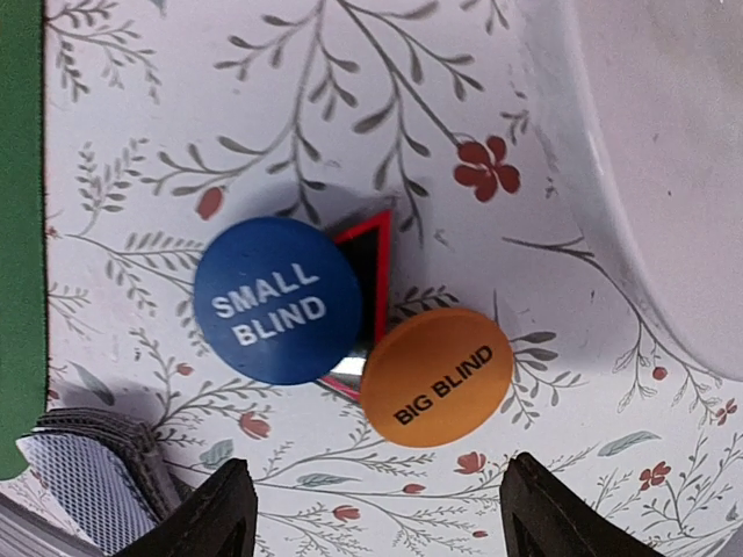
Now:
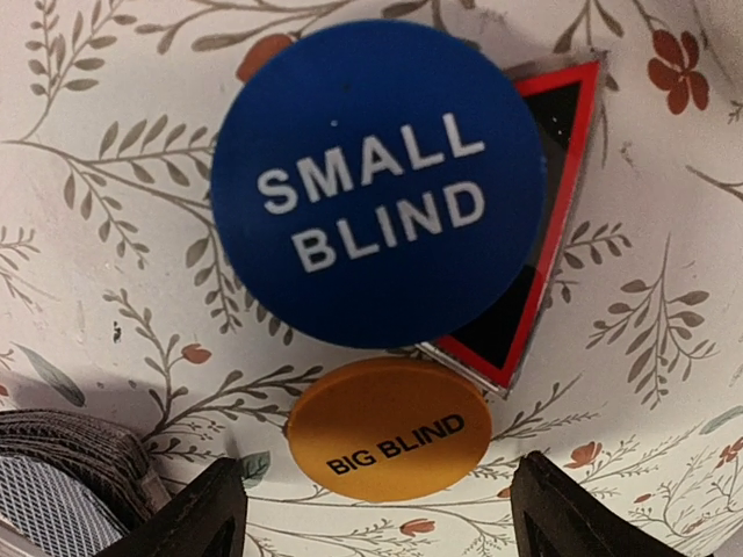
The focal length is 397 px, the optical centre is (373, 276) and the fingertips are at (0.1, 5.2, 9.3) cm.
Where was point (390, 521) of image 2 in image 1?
[324, 505]
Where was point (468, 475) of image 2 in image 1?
[371, 469]
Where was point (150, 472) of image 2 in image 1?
[154, 451]
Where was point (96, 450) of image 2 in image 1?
[119, 431]
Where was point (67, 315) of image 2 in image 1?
[106, 343]
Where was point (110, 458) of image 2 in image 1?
[128, 436]
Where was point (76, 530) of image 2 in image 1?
[99, 482]
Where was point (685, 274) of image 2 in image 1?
[521, 319]
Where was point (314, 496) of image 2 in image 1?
[265, 477]
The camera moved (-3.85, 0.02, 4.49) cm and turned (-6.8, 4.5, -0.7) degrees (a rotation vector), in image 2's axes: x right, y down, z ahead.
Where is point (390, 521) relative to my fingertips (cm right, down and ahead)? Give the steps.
In image 1: (324, 505)
Lens distortion: too large to triangulate
Estimated depth: about 10.7 cm
Right of the camera: about 0.5 cm
Down from the camera: about 7.6 cm
From the fingertips = (right, down, depth) - fingertips = (0.5, 7.6, 10.7) - (0.1, 5.2, 9.3) = (0.4, 2.4, 1.4) cm
Between the fingers? no
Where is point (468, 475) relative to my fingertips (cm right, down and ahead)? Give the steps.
In image 1: (371, 469)
Lens distortion: too large to triangulate
Estimated depth: about 9.8 cm
Right of the camera: about 2.6 cm
Down from the camera: about 5.5 cm
From the fingertips = (right, down, depth) - fingertips = (2.6, 5.5, 9.8) - (0.1, 5.2, 9.3) = (2.5, 0.3, 0.5) cm
Between the fingers? maybe
